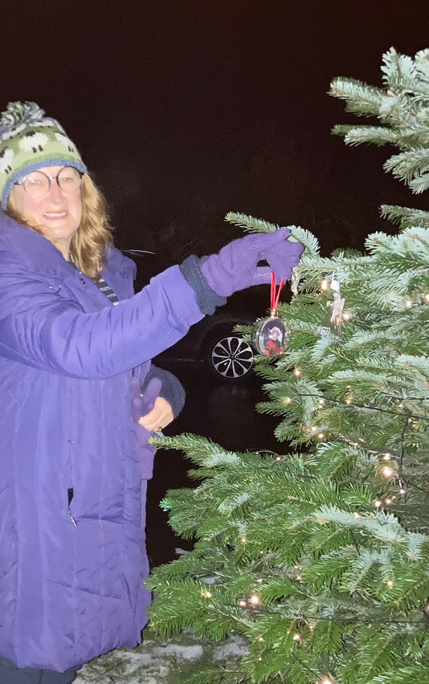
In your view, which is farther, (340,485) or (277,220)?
(277,220)

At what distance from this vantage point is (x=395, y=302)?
1.72m

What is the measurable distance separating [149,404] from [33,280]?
594mm

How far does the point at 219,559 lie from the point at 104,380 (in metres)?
0.83

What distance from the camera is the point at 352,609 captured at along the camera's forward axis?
5.96ft

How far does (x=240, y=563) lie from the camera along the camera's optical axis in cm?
228

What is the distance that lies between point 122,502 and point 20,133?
4.08ft

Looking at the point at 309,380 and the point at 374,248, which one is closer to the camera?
the point at 374,248

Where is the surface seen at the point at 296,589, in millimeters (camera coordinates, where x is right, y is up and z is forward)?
(212, -641, 1637)

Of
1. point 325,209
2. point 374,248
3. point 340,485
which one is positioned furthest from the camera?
point 325,209

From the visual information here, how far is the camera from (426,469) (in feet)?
6.35

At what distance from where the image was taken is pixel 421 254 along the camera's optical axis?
157 cm

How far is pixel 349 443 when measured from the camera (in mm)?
1998

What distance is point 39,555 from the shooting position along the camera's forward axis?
189 cm

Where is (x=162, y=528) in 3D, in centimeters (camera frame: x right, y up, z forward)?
(-41, -148, 503)

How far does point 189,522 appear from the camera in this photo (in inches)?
89.6

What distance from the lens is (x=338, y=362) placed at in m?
1.76

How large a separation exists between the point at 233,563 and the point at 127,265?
1112 mm

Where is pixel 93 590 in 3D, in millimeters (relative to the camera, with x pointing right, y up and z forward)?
(-380, -777, 1970)

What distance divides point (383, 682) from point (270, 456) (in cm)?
100

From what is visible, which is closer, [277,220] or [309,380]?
[309,380]

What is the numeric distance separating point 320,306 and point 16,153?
1097 millimetres

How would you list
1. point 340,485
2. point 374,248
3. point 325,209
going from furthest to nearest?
point 325,209 → point 340,485 → point 374,248
